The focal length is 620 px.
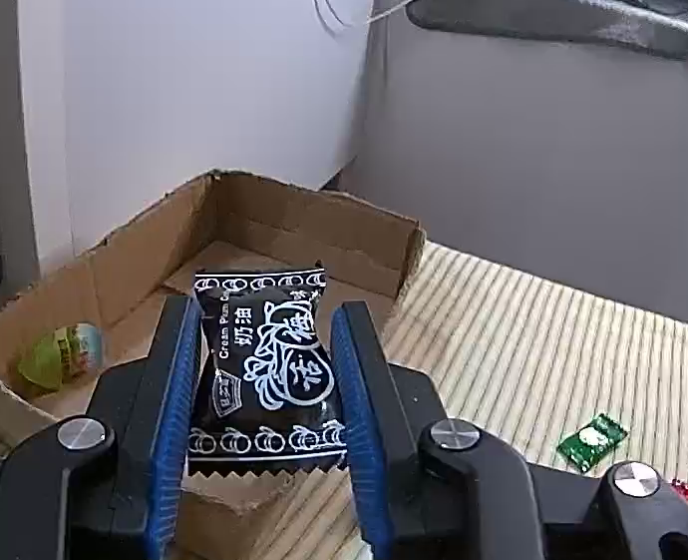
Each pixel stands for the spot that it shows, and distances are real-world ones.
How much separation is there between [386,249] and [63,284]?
0.21m

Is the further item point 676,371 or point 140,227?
point 676,371

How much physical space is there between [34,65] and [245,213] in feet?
0.62

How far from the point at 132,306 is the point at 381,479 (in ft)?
1.08

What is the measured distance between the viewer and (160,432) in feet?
0.27

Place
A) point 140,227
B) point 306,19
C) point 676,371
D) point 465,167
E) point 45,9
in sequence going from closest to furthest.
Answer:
point 45,9 → point 140,227 → point 676,371 → point 306,19 → point 465,167

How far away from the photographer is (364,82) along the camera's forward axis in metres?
0.87

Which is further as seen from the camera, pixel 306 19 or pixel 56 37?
pixel 306 19

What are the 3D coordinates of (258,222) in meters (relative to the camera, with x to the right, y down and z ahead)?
(-0.061, -0.042, 0.441)

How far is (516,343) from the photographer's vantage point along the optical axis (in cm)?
40.8

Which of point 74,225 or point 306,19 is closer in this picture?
point 74,225

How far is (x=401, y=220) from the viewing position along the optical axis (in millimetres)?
402

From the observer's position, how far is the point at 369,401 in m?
0.09

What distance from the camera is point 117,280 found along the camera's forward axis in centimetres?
35.5

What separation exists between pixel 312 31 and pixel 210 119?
20.5 centimetres

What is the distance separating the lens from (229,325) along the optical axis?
0.11 m

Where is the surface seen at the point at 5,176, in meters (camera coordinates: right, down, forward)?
(-0.209, -0.059, 0.338)

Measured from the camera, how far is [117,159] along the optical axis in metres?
0.41

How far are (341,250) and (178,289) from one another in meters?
0.11

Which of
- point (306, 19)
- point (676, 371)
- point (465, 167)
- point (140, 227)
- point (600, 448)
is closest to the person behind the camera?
point (600, 448)

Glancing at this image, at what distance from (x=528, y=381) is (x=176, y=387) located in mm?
325

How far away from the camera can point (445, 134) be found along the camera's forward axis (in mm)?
871

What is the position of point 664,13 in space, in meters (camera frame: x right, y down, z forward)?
(0.473, -0.349, 0.735)
